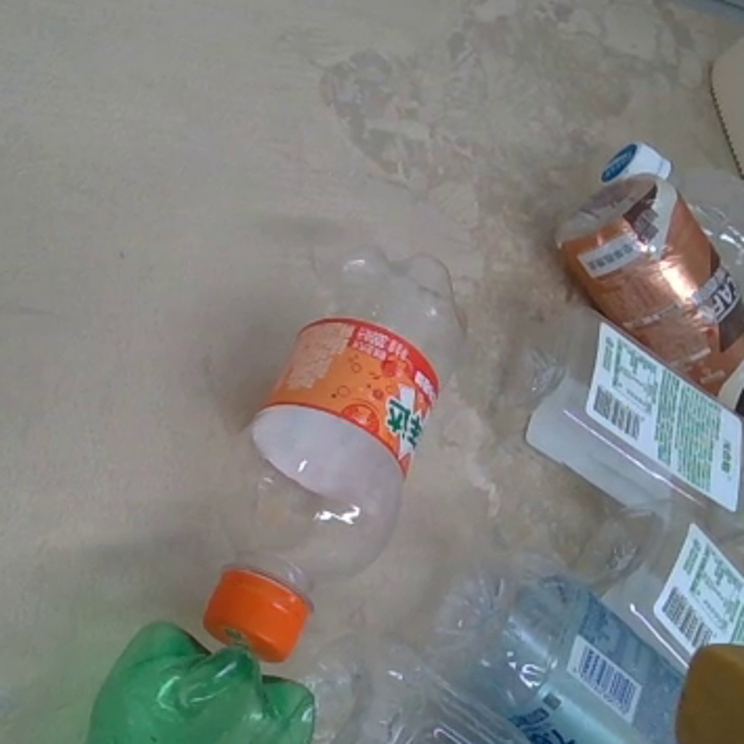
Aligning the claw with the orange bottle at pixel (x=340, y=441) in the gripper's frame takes 2.4 cm right and 6.3 cm down.
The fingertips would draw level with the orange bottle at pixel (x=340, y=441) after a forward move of 16.7 cm.
